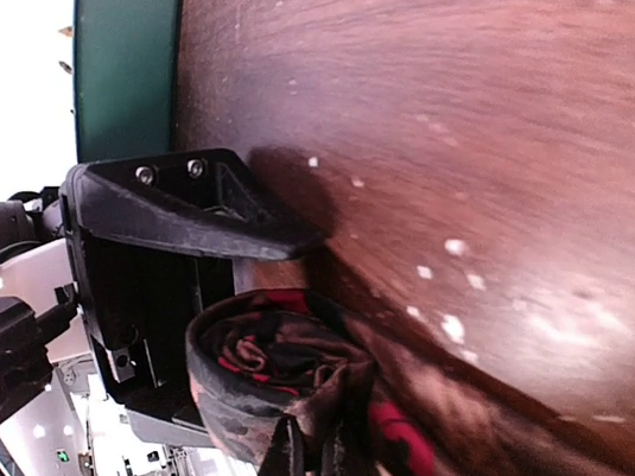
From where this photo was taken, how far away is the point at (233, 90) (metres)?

Around 0.169 m.

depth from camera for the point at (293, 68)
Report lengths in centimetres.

Around 11.5 cm.

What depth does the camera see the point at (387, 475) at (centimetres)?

Around 8.9 cm.

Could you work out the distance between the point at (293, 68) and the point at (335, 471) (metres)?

Around 0.108 m.

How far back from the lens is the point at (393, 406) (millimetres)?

Around 89 mm.

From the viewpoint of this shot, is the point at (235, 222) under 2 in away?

No.

